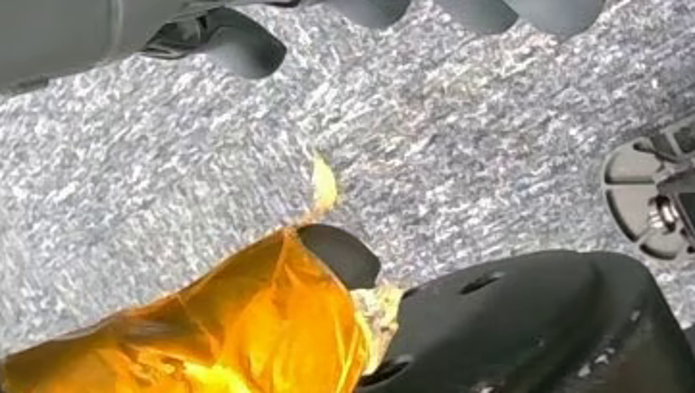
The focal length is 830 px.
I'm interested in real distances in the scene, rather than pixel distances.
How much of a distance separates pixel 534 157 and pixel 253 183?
0.343m

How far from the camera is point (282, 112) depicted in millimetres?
891

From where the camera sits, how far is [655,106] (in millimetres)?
657

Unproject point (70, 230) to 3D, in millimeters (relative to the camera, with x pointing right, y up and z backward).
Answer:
(-385, -48, -1169)

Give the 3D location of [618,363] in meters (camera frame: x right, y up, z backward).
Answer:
(0.038, -0.023, -0.112)

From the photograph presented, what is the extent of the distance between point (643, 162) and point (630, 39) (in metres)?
0.098

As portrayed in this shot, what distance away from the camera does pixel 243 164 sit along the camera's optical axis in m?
0.943

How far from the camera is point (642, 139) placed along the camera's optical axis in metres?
0.664

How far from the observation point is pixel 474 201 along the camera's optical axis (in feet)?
2.549

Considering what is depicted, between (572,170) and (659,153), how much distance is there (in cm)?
8.2

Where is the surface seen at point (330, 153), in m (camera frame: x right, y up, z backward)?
(-0.017, 0.044, -0.863)

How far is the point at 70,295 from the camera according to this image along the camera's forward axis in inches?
47.56

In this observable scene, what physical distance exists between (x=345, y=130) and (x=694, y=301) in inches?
14.55

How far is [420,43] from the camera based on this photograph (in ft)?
2.522

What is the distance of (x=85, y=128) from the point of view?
109.4 cm

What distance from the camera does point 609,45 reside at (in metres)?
0.666
